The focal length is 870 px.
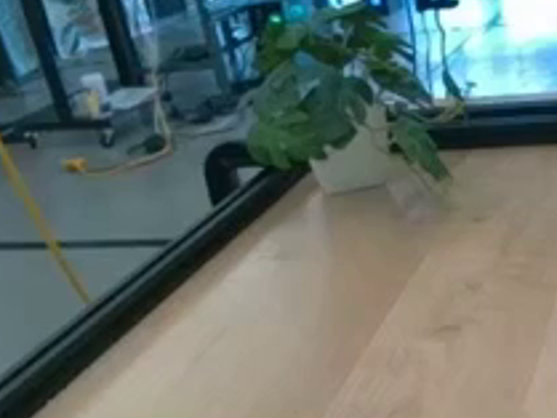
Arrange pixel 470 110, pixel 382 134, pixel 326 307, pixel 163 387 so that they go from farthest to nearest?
pixel 470 110 > pixel 382 134 > pixel 326 307 > pixel 163 387

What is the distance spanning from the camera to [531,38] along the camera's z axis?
10.521ft

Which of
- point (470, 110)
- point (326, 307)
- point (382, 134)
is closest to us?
point (326, 307)

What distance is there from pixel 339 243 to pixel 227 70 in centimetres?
347.0

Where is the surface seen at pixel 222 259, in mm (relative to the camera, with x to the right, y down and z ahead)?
(-35, 35, 606)

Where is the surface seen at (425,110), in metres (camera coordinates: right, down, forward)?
(0.121, -0.081, 0.709)

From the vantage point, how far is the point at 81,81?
4016mm

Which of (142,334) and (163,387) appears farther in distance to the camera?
(142,334)

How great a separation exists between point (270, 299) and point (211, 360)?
67mm

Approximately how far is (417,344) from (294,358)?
65 mm

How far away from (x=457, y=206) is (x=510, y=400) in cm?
24.8

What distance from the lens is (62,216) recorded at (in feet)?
10.45

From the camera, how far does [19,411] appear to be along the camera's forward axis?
461 mm

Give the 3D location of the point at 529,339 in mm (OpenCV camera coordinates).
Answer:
(125, 65, 417)

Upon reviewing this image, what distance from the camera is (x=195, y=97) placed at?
404.3cm

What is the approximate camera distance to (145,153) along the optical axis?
3.75m

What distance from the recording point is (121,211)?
3.12m

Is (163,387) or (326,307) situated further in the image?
(326,307)

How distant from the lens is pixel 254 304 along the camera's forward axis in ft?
1.74

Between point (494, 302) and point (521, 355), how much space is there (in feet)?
0.20

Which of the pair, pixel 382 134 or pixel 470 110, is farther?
pixel 470 110

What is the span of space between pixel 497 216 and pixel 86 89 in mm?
3541

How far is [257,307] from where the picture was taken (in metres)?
0.53
